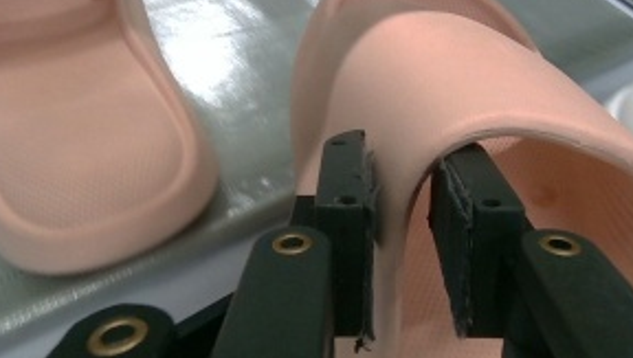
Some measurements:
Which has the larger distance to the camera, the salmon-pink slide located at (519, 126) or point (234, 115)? It would be point (234, 115).
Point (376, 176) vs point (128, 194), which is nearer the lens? point (376, 176)
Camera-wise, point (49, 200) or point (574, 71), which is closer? point (49, 200)
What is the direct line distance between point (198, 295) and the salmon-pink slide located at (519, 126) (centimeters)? Around 14.7 centimeters.
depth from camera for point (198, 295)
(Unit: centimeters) 19.4 centimeters or so.
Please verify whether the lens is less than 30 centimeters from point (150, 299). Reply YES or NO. YES.
